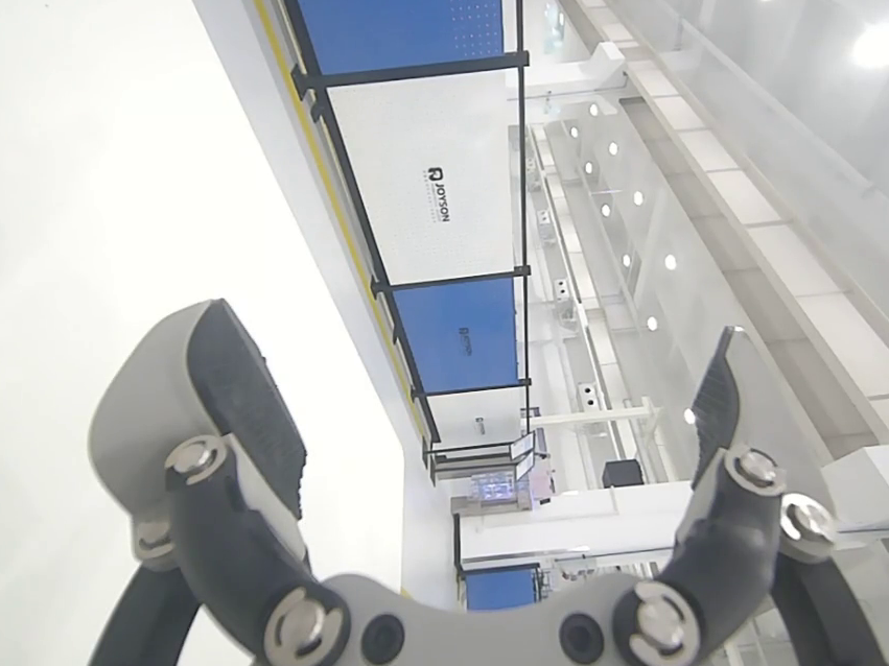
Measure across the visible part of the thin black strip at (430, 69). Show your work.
True size ~ 99.9 cm
Endpoints: (306, 83), (529, 58)
Size in pixels = sqrt((529 - 306)**2 + (83 - 58)**2) = 224 px
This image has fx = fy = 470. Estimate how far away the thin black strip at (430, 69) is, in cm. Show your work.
Depth = focal length * true size / size in pixels = 470 * 99.9 / 224 = 209.6 cm
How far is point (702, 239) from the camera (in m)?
4.932
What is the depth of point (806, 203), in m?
4.263
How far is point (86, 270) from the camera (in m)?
0.249
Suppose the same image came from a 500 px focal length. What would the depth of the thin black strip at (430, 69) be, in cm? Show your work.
Depth = focal length * true size / size in pixels = 500 * 99.9 / 224 = 223.0 cm
